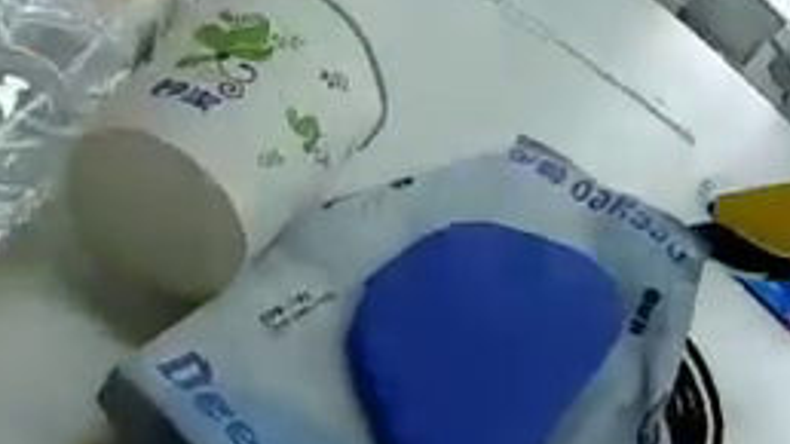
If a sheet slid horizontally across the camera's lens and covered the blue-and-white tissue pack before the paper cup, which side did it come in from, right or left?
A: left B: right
B
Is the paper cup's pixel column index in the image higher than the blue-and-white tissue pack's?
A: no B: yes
A
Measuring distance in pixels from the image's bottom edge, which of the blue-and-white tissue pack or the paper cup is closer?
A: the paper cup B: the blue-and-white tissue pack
B
